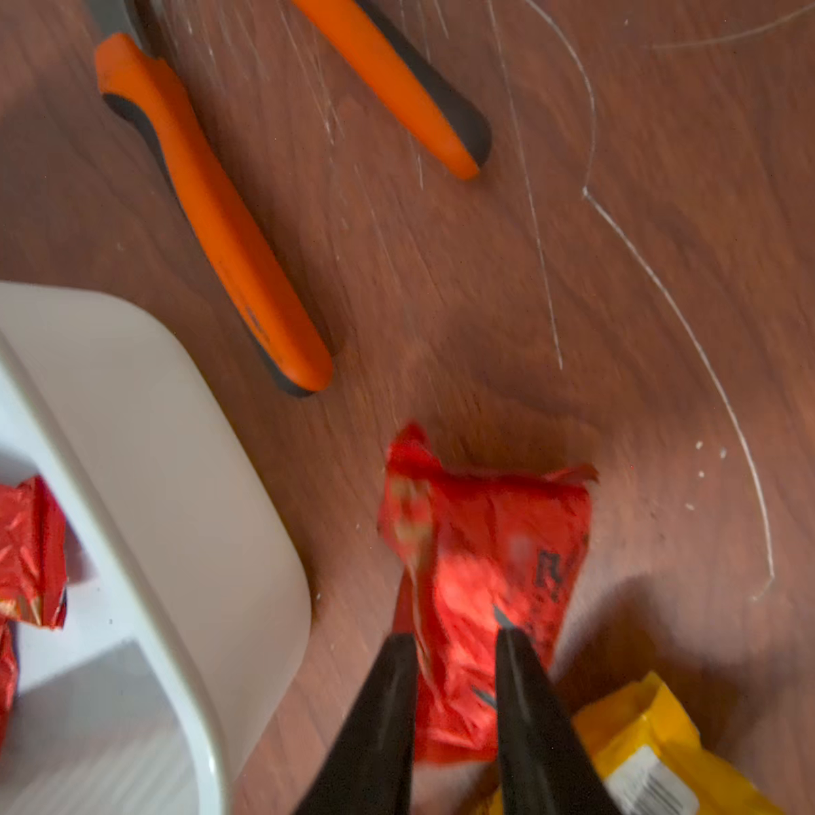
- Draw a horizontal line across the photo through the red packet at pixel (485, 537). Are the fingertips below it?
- Yes.
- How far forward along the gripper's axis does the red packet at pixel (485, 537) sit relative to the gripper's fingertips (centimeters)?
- Only counting the approach direction, the red packet at pixel (485, 537) is forward of the fingertip plane by 1.9 cm.
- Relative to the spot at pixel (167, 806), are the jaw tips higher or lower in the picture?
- In the picture, the jaw tips appear higher than the spot at pixel (167, 806).
